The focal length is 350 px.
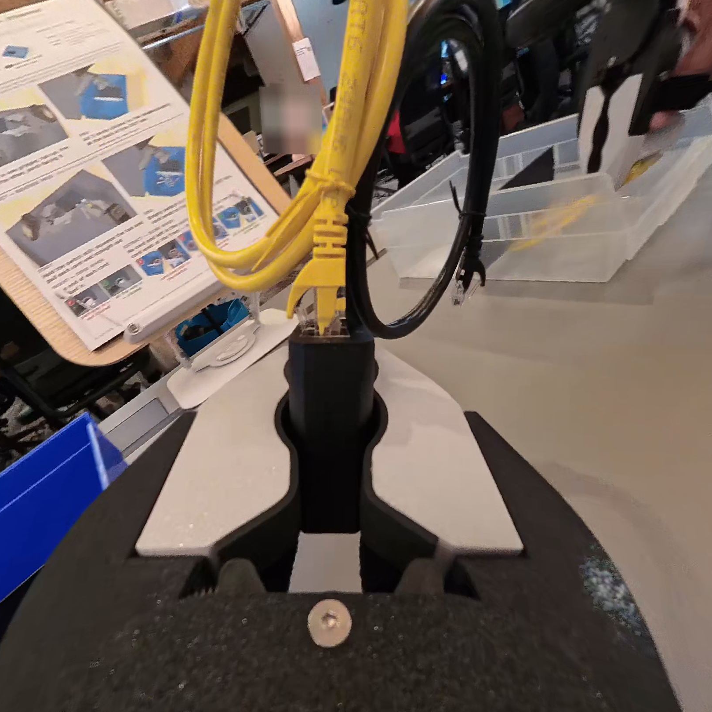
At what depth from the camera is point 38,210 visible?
0.391 metres

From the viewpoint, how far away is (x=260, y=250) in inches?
3.76

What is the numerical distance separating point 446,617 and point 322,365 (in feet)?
0.173

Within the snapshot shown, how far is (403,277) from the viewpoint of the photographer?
0.535m

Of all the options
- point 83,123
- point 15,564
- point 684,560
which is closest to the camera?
point 684,560

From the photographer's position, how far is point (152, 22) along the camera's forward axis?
14.096 ft

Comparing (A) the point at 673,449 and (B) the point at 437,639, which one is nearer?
(B) the point at 437,639

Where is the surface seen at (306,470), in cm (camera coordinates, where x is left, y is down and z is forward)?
(1.3, 2.9, 8.8)

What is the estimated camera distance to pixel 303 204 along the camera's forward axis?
0.087 m

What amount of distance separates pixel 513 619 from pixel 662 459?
0.698 ft

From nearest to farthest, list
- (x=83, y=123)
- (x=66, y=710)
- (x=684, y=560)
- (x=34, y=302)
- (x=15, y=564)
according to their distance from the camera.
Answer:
(x=66, y=710) < (x=684, y=560) < (x=15, y=564) < (x=34, y=302) < (x=83, y=123)

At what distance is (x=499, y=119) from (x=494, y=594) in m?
0.122

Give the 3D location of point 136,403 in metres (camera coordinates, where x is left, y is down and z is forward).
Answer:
(0.368, 0.082, 0.562)

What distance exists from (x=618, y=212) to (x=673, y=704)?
0.338 metres

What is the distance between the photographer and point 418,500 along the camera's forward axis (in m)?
0.070

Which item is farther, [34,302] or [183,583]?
[34,302]

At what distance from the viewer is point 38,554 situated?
306mm

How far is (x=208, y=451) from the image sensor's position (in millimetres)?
78

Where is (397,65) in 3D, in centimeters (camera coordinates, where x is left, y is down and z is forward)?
(-0.8, -6.2, 8.1)

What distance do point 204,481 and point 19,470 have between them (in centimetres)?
36.1

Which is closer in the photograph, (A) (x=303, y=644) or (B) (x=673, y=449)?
(A) (x=303, y=644)

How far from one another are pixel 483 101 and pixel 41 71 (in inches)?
23.64

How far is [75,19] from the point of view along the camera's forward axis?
0.470 meters
